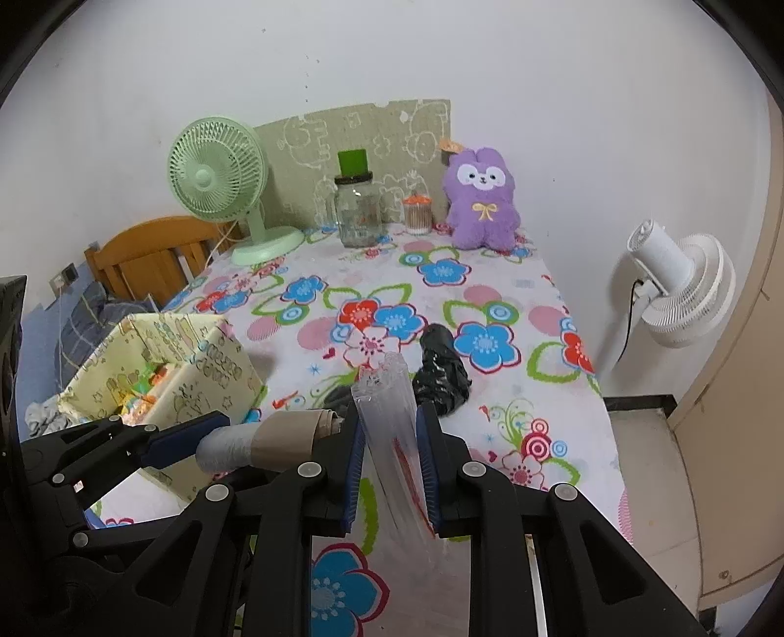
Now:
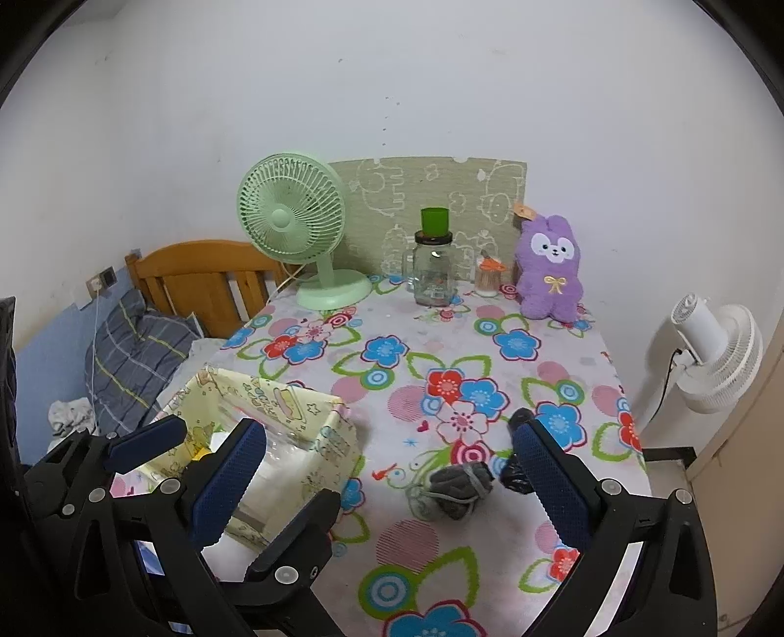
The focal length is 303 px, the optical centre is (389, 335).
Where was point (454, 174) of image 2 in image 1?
[377, 119]
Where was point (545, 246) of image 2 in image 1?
[472, 175]
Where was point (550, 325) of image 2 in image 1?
[484, 253]
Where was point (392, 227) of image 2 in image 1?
[321, 179]
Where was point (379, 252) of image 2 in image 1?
[310, 205]
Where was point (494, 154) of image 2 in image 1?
[415, 95]
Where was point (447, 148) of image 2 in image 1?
[367, 95]
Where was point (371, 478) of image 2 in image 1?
[271, 407]
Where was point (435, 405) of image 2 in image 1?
[345, 332]
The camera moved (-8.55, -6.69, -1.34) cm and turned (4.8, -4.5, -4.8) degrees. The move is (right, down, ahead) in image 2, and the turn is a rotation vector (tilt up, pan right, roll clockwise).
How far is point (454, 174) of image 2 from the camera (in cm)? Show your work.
Match in image 1: (377, 119)
Lens distortion: too large to triangulate
Depth ~ 56.3 cm
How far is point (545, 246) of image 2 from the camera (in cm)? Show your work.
Match in image 1: (472, 175)
Lens distortion: too large to triangulate
Depth ~ 50.9 cm
